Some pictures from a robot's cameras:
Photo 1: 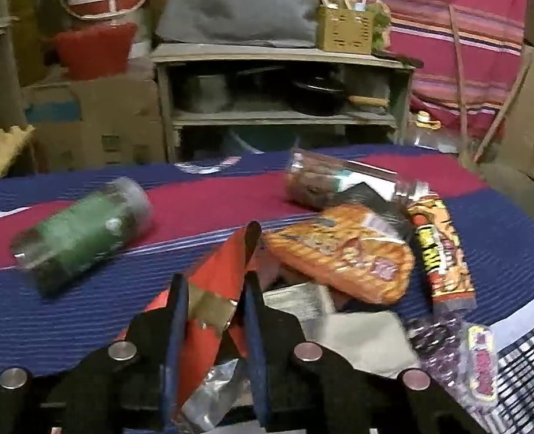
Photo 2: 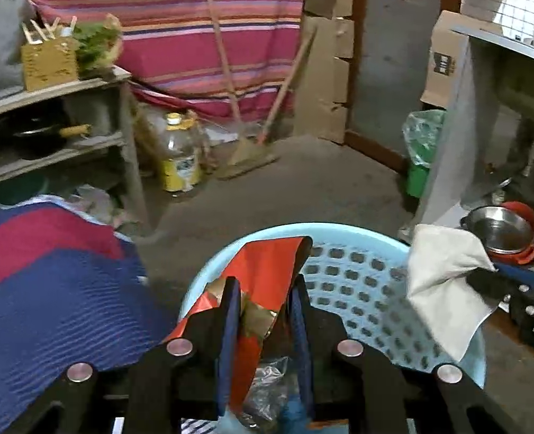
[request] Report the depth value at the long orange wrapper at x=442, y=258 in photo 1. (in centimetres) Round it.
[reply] 27 centimeters.
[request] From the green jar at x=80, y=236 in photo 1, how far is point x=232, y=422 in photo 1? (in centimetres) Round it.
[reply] 19 centimeters.
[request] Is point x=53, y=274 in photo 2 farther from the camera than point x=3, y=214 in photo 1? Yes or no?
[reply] No.
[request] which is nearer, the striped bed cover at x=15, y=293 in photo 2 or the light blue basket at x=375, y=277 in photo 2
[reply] The striped bed cover.
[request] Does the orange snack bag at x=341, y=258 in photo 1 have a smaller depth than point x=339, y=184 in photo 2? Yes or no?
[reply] Yes.
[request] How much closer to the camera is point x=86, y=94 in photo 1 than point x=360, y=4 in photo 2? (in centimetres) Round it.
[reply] 60 centimeters.
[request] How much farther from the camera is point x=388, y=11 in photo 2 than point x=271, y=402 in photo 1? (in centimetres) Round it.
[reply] 118 centimeters.
